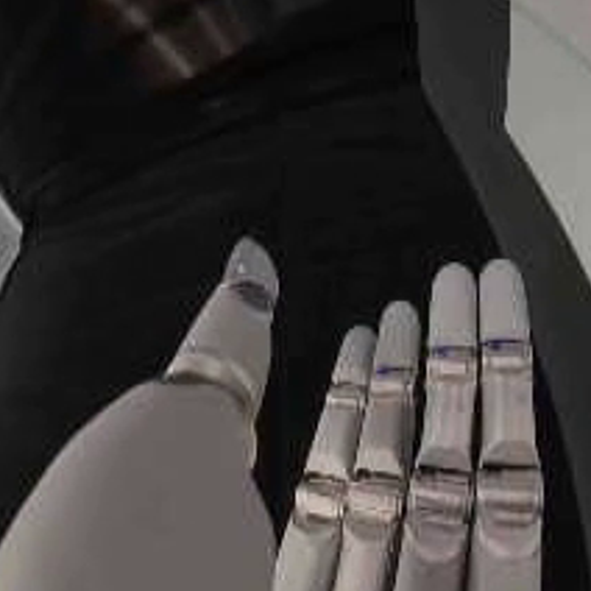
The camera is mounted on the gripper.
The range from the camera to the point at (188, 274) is 1034 millimeters.
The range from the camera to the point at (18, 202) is 1506 millimeters.
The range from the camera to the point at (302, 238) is 977 millimeters.
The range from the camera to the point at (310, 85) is 1213 millimeters.
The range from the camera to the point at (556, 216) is 278 millimeters.
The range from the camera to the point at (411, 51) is 1101 millimeters.
